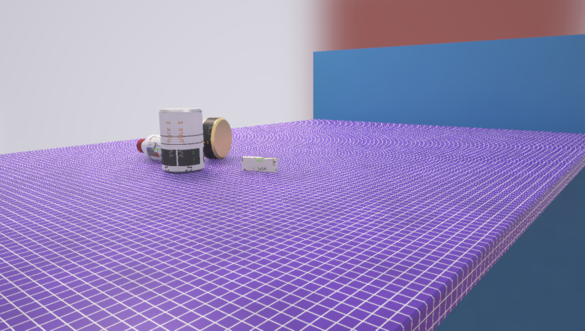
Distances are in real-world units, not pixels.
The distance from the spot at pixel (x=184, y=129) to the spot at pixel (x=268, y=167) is 15.6cm.
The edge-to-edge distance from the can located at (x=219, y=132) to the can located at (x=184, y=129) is 4.7cm.
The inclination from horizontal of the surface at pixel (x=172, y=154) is 90°.
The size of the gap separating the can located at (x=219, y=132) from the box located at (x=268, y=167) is 10.2cm.
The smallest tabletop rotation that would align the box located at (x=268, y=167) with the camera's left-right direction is 21°.
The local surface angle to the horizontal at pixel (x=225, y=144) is 90°.
